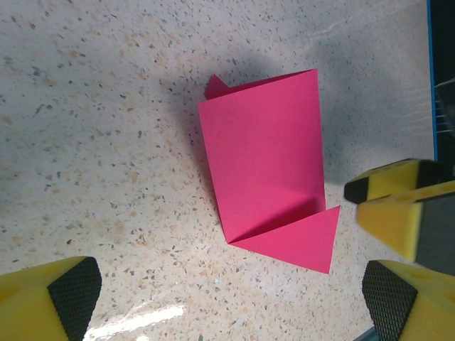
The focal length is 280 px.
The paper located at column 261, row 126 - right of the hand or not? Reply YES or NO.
YES
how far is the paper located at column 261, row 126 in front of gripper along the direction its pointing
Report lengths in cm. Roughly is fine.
10 cm
